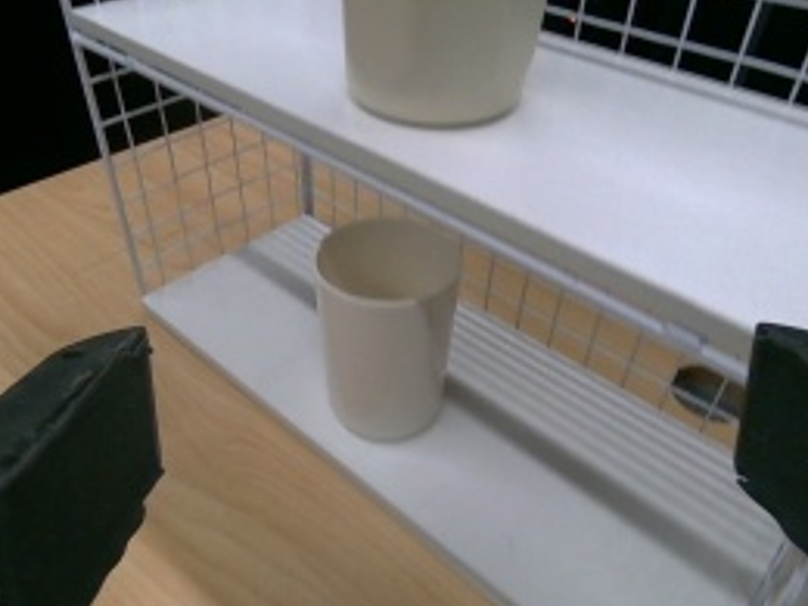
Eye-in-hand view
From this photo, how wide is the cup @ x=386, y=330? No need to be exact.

The true width of the cup @ x=386, y=330 is 6cm.

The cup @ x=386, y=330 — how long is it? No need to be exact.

At full length, the cup @ x=386, y=330 measures close to 12cm.

